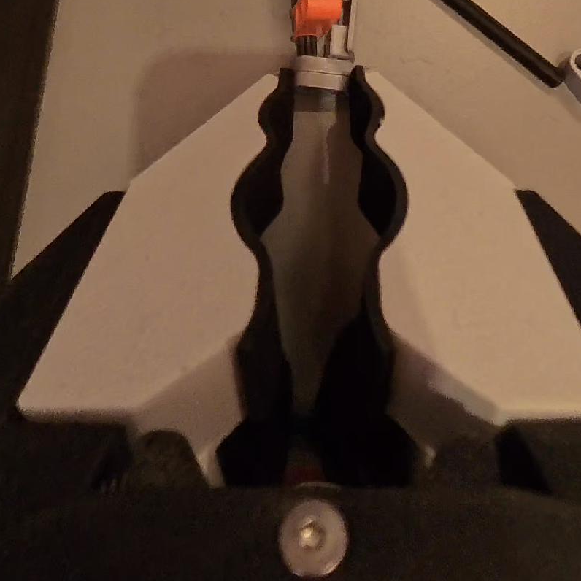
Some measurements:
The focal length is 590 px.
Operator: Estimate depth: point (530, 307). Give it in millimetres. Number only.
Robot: 77
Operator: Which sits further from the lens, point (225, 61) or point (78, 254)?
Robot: point (225, 61)
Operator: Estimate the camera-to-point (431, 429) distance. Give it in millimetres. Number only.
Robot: 77
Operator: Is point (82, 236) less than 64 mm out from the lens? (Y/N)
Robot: N.
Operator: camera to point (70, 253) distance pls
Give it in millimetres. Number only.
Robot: 85
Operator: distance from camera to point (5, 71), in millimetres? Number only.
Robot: 135
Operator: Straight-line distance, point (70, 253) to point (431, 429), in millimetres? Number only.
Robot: 53
